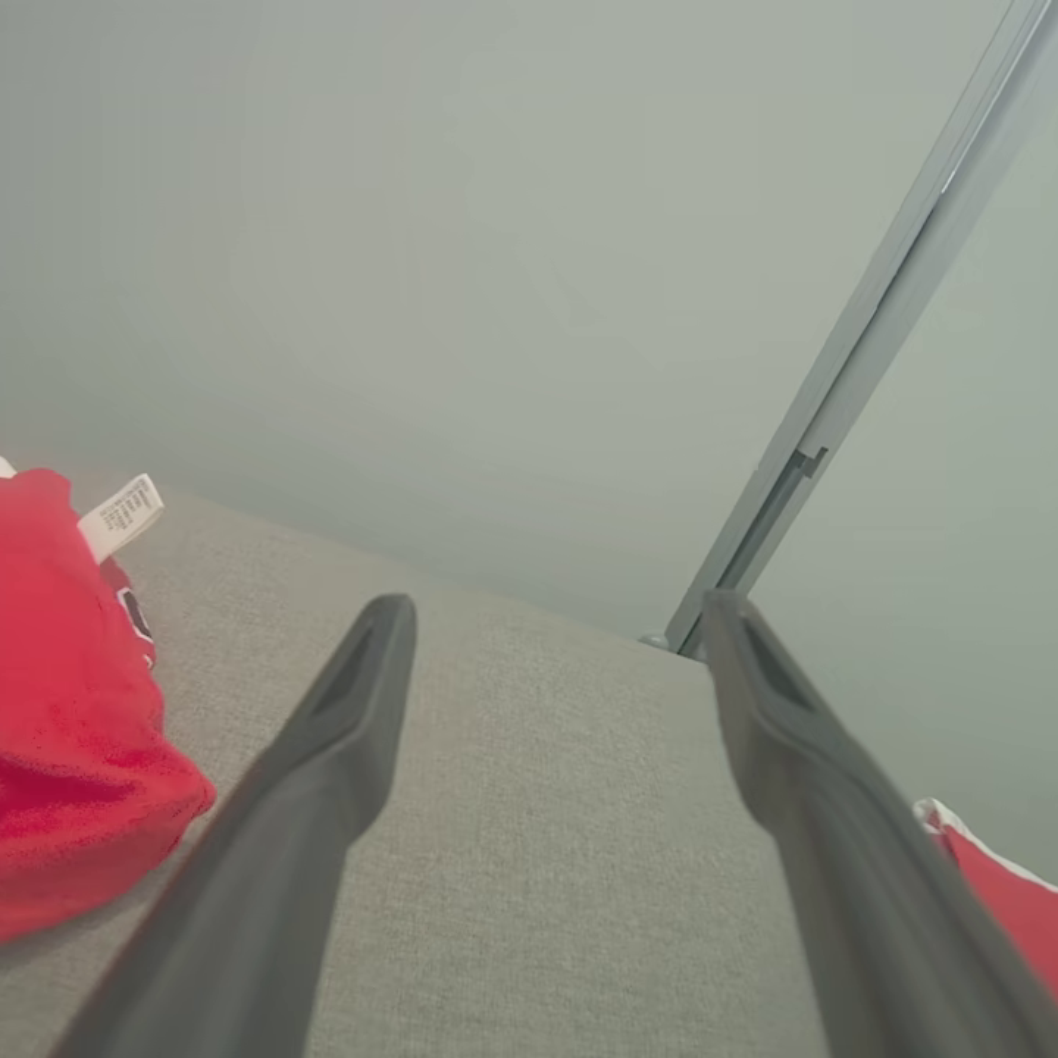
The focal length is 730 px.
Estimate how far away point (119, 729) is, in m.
0.202
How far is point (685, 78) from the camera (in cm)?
58.4
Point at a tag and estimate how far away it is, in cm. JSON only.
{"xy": [130, 512], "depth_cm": 26.8}
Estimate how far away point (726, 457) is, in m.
0.739
